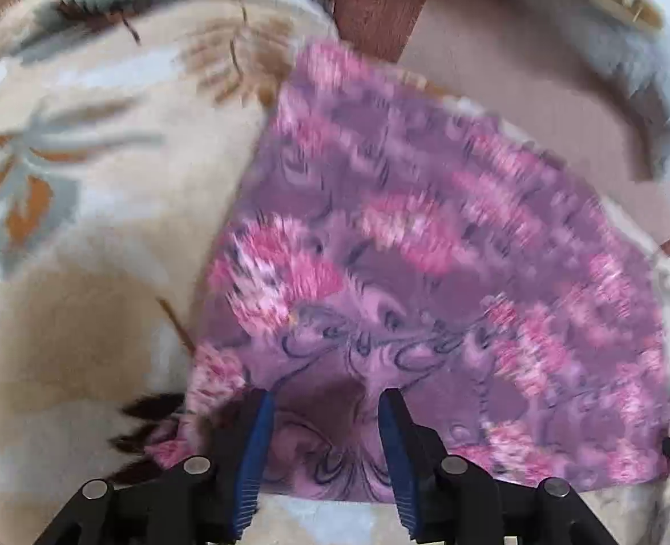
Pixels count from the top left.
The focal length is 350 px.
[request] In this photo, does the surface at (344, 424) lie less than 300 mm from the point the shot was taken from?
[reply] Yes
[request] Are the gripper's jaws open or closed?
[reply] The gripper's jaws are open.
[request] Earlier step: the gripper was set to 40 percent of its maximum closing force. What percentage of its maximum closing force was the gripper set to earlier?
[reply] It was set to 40 percent.
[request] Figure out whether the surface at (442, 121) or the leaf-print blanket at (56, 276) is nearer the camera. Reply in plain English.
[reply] The leaf-print blanket at (56, 276), it seems.
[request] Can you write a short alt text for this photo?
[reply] A black two-fingered gripper reaches over a purple fabric piece with pink flowers, lying on a leaf-patterned cover.
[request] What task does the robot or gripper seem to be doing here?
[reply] Handling or folding a cloth
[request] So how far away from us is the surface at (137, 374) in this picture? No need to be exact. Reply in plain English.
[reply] Looks like 116 mm.
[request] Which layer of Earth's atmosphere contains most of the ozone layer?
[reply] The stratosphere
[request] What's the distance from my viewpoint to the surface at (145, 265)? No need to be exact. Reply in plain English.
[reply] Looks like 137 mm.
